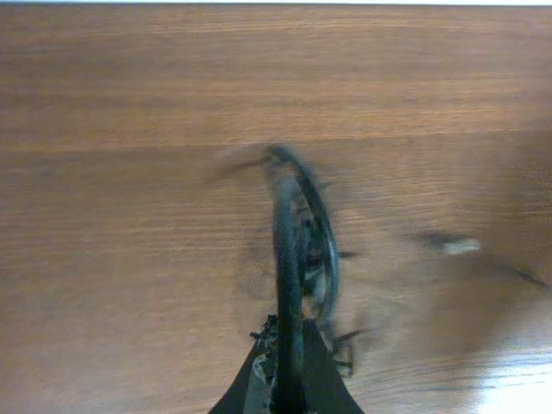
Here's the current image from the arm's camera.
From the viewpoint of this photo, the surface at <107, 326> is 352 mm away.
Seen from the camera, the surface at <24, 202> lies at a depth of 357 mm.
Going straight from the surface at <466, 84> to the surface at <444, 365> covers 301 mm.
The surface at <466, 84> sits 399 mm from the camera.
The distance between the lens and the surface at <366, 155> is 384 mm.
